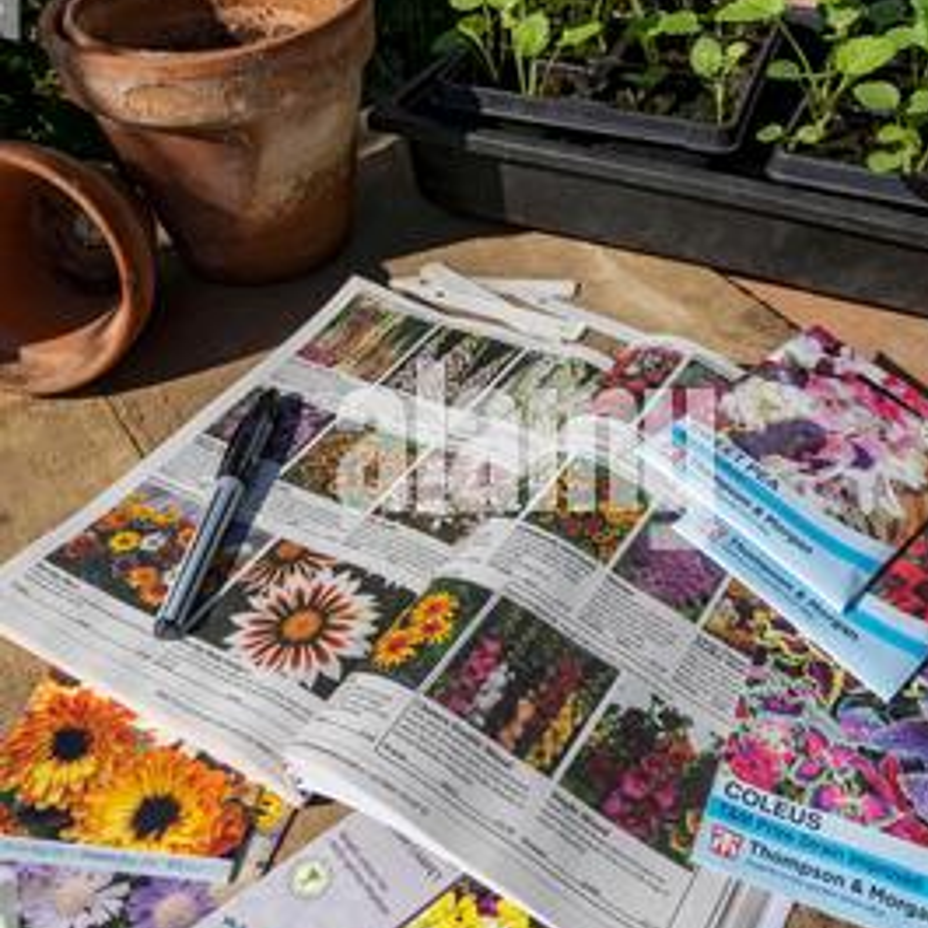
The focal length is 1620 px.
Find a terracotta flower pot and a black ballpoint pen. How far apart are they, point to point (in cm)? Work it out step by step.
Terracotta flower pot: at (229, 92), depth ≈ 63.7 cm
Black ballpoint pen: at (218, 513), depth ≈ 59.9 cm
Difference in the image plane ≈ 16.5 cm
Depth difference = 63.7 − 59.9 = 3.8 cm
Distance = √(difference in the image plane² + depth difference²) = √(16.5² + 3.8²) = 16.9 cm
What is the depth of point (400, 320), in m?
0.699
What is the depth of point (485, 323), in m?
0.694
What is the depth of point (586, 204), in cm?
72.1
